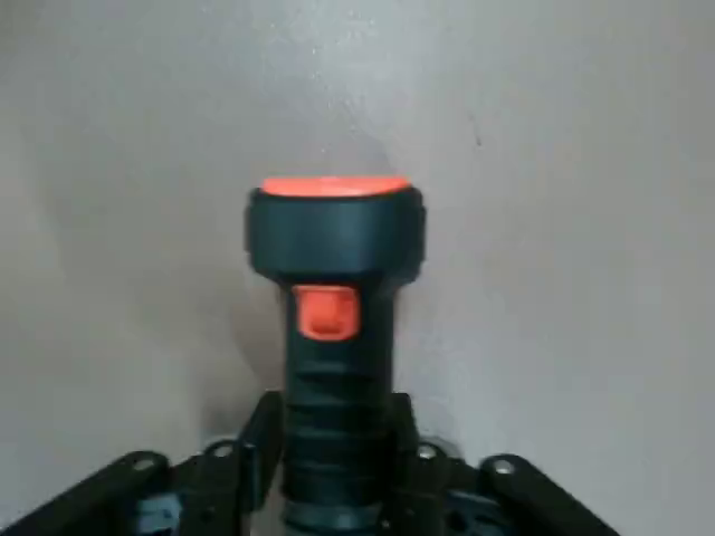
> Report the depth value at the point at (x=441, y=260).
Around 18.0 centimeters.
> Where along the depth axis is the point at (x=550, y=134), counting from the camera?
Around 17.4 centimeters.
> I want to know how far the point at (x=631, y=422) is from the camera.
Around 19.7 centimeters.
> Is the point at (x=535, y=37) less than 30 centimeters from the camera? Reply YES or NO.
YES.
